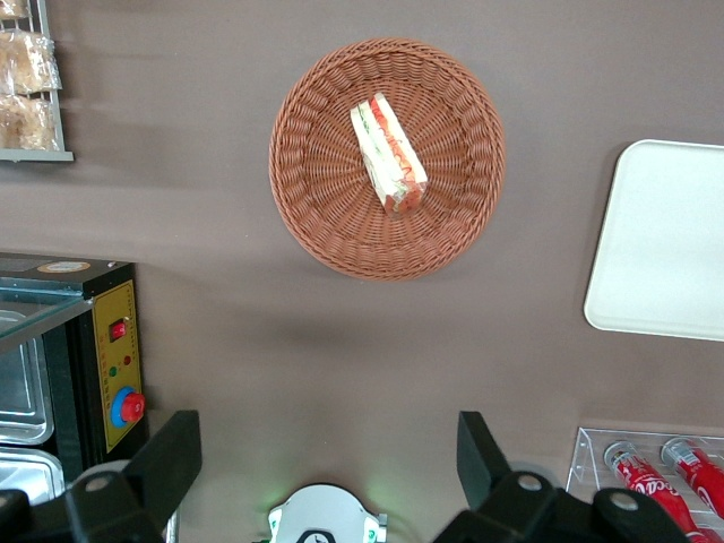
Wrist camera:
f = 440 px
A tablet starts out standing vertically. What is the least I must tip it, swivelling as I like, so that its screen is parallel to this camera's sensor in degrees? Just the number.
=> 75
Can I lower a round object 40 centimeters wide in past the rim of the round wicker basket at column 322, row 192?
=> No.
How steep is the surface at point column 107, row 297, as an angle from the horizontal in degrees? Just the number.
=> 88
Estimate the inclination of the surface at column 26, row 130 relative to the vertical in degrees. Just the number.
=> 77
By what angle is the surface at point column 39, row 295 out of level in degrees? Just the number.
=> 37
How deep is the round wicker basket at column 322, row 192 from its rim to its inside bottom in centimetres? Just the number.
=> 4
